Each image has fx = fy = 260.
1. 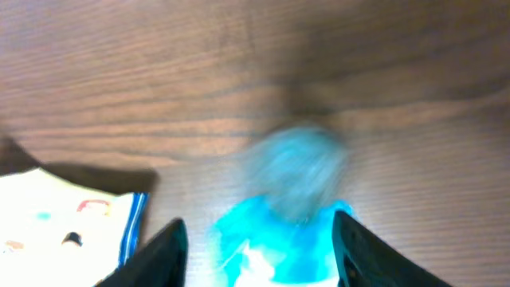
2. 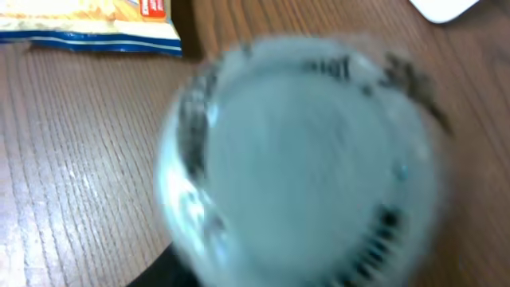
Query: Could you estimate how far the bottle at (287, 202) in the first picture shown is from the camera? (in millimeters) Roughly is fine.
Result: about 207 millimetres
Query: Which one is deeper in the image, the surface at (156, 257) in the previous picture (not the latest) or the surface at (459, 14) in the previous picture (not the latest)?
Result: the surface at (459, 14) in the previous picture (not the latest)
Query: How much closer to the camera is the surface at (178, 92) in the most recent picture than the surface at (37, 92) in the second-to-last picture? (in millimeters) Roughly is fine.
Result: 47 millimetres
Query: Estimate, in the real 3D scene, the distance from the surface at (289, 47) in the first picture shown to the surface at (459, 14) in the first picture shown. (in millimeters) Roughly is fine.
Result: about 120 millimetres
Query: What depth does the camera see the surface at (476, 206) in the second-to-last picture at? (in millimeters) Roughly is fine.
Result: about 181 millimetres
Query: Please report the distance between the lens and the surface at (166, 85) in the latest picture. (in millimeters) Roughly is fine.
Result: about 206 millimetres
